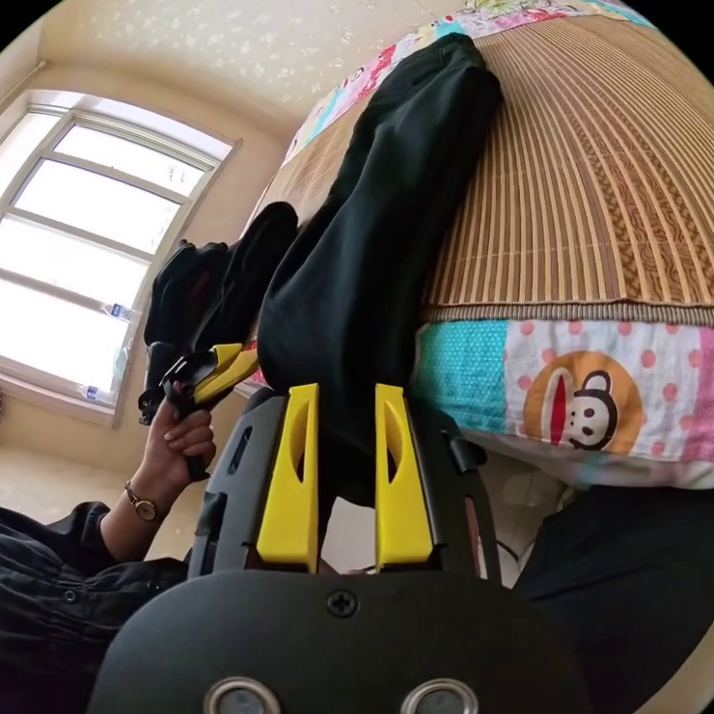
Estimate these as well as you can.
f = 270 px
please estimate depth for the patchwork quilt at (583, 405)
Reply in plain English.
I'd say 107 millimetres.
please estimate depth for the surface at (124, 351)
Reply in plain English.
I'd say 1041 millimetres.
please estimate depth for the surface at (116, 442)
Reply in plain English.
I'd say 993 millimetres.
please estimate depth for the surface at (476, 415)
Reply in plain English.
I'd say 155 millimetres.
